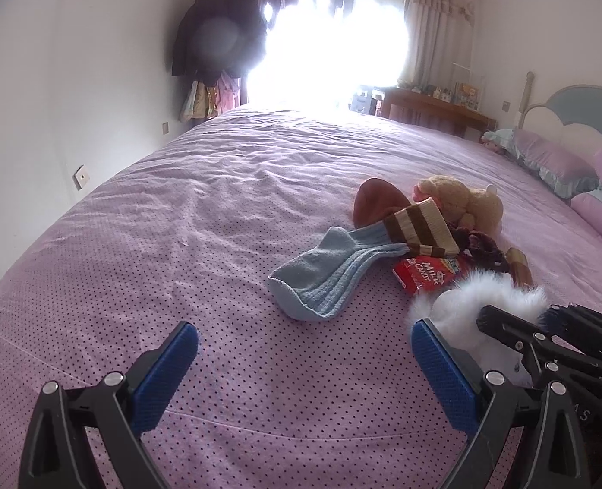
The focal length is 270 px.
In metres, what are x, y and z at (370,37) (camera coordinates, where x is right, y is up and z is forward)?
(0.659, 1.989, 1.913)

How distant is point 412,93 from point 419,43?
69.1cm

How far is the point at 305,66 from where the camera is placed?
221.6 centimetres

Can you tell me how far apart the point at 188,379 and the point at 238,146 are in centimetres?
46.9

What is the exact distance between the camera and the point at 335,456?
104 mm

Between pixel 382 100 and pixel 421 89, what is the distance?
597 mm

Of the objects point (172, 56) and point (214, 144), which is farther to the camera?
point (172, 56)

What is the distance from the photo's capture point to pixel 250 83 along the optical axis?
84.46 inches

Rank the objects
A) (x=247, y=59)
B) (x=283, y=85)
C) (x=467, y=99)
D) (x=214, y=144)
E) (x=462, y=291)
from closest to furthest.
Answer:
(x=462, y=291)
(x=214, y=144)
(x=247, y=59)
(x=467, y=99)
(x=283, y=85)

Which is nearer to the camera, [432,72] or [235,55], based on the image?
[235,55]

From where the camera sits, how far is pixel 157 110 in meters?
1.505

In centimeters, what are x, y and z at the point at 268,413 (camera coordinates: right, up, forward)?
(-1.8, -9.1, 12.1)

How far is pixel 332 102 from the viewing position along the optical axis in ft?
7.536

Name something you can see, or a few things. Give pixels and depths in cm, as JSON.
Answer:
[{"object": "bed", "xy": [174, 227], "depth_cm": 24.1}]

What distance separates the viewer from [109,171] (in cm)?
116.6

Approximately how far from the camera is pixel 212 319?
16.7 centimetres

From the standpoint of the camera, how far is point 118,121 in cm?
113.7

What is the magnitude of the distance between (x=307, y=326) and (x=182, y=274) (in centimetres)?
10.5
